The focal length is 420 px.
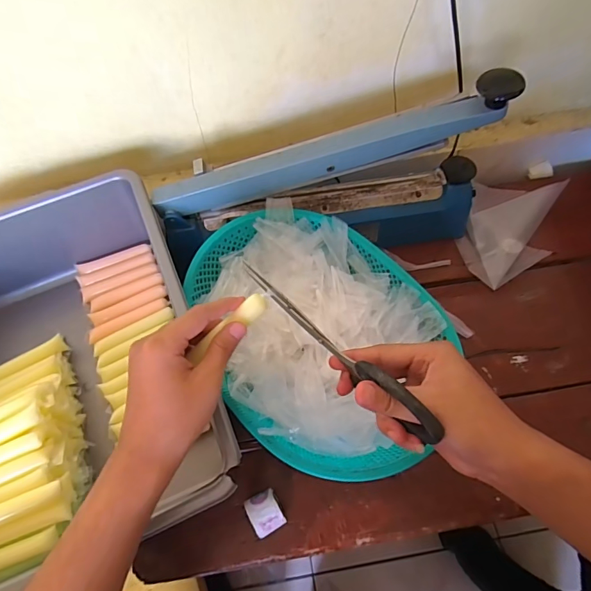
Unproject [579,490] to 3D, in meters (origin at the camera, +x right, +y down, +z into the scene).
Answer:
(0.180, 0.123, 0.267)

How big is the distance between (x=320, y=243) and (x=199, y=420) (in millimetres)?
262

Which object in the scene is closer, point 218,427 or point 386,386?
point 386,386

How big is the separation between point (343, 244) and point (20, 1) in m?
0.440

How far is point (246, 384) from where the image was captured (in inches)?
17.11

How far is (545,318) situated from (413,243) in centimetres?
19.0

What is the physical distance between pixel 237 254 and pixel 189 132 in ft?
0.639

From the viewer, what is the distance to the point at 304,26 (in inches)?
18.56

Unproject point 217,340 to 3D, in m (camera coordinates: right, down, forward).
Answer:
(-0.061, 0.035, 0.330)

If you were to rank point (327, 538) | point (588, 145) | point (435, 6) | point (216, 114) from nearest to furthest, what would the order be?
point (327, 538), point (435, 6), point (216, 114), point (588, 145)

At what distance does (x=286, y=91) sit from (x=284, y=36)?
7.1 cm

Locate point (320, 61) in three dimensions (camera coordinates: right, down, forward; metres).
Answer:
(0.030, -0.283, 0.513)

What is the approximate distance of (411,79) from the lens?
0.549 metres

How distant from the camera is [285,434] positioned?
39.2 centimetres

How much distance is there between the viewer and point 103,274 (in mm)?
583

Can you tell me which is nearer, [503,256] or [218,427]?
[218,427]

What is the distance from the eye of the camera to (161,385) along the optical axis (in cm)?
29.1

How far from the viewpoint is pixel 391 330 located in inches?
18.04

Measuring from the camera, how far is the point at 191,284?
0.469 m

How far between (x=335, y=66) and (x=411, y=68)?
9.9 cm

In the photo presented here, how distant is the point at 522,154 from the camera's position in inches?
25.21

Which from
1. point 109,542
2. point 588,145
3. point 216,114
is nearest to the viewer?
point 109,542

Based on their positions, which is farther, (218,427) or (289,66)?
(289,66)
